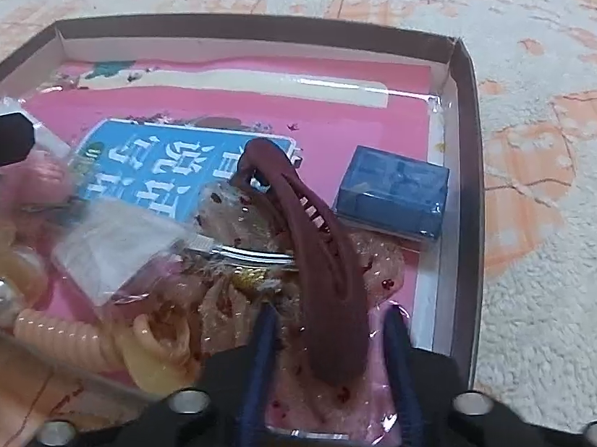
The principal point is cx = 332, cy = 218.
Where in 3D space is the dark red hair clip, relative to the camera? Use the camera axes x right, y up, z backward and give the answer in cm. (-0.5, -1.4, -13.2)
